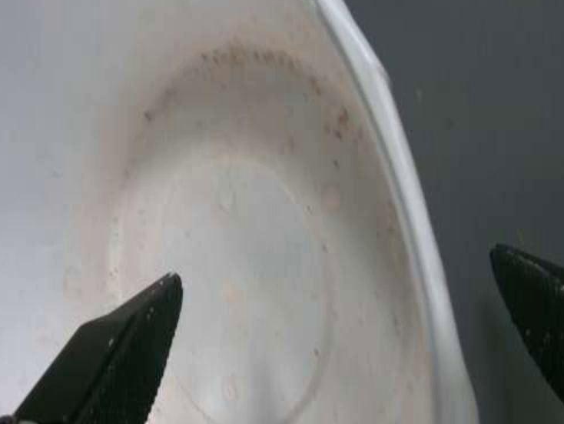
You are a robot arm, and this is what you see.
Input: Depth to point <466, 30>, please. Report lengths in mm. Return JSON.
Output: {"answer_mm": 152}
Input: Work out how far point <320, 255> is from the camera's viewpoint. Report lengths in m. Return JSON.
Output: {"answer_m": 0.185}
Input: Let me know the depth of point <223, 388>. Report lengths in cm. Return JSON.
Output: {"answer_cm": 21.2}
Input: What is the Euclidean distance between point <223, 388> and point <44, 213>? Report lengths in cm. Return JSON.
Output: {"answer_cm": 11.8}
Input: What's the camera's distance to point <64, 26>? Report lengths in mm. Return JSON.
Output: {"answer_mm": 175}
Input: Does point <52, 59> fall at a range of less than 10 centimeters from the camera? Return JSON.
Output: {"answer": false}
